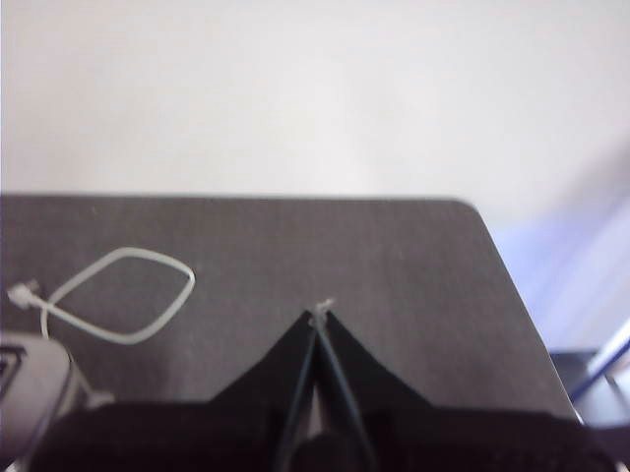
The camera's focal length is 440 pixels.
Along the viewing direction, how far away is the toaster near (31,387)?
398mm from the camera.

Estimate the distance between the camera and the spot at pixel (60,190).
The depth is 845mm.

Estimate, in the real 3D scene, the distance from the spot at pixel (60,190) to the toaster near (31,387).
551mm or so.

